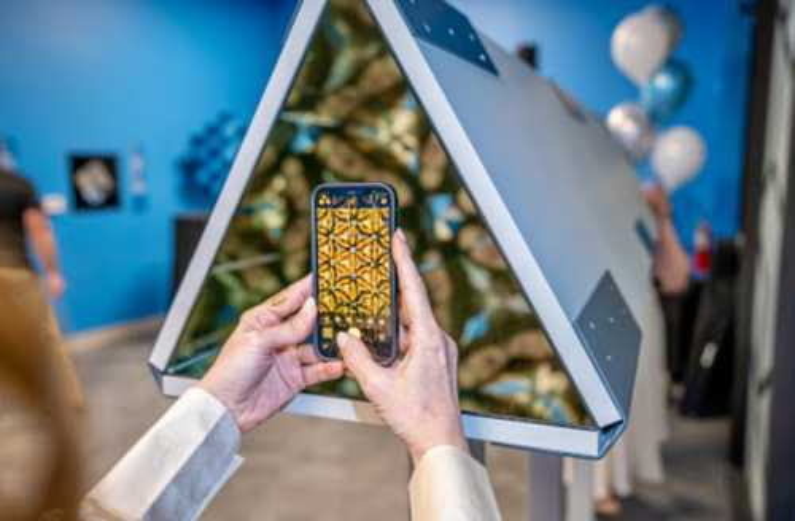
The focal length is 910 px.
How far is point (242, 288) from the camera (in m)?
0.878
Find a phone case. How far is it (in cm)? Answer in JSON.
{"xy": [391, 267], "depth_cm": 71.7}
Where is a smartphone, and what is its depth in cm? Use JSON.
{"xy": [355, 267], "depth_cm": 72.9}
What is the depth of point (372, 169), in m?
0.963
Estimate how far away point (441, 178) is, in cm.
96.7
